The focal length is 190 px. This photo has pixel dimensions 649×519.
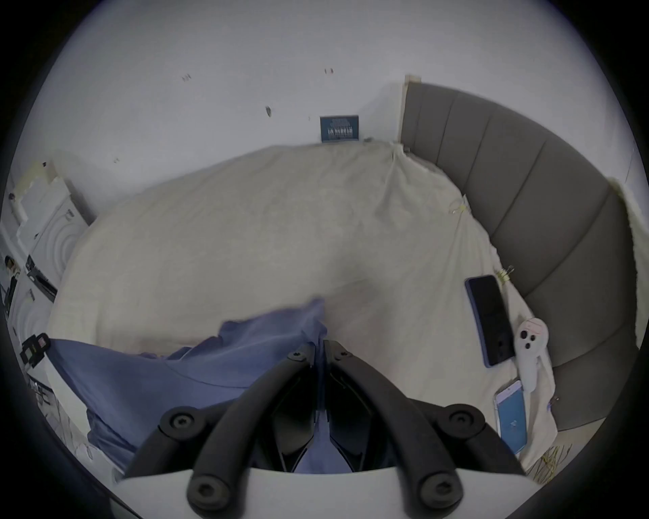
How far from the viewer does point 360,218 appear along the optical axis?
0.39 meters

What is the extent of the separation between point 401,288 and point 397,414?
267 mm

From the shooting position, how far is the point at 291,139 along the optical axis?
30.25 inches

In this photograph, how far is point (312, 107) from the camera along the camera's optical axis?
661 millimetres

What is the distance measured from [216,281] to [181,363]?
0.17 m

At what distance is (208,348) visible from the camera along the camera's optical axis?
0.782 ft

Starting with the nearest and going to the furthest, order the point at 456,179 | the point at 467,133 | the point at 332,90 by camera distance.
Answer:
the point at 467,133, the point at 456,179, the point at 332,90

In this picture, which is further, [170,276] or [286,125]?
[286,125]

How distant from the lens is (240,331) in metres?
0.26

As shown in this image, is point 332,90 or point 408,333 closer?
point 408,333

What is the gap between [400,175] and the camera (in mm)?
493

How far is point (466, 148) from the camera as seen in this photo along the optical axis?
347mm

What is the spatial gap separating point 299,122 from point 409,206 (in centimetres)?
65.1

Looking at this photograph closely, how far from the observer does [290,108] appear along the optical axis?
65.4 centimetres

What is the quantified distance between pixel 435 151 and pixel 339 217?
1.375 feet

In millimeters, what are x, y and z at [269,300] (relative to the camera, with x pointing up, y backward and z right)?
(-66, -300, -90)

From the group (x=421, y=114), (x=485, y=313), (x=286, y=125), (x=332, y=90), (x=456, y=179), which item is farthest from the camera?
(x=286, y=125)

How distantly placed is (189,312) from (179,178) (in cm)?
76.7

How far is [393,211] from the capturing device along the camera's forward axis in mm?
402

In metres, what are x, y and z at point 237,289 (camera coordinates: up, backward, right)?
(-0.051, -0.315, -0.155)

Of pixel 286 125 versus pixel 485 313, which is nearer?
pixel 485 313

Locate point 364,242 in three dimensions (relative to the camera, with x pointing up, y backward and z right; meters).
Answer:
(0.033, -0.354, 0.075)

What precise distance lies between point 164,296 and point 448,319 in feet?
1.76
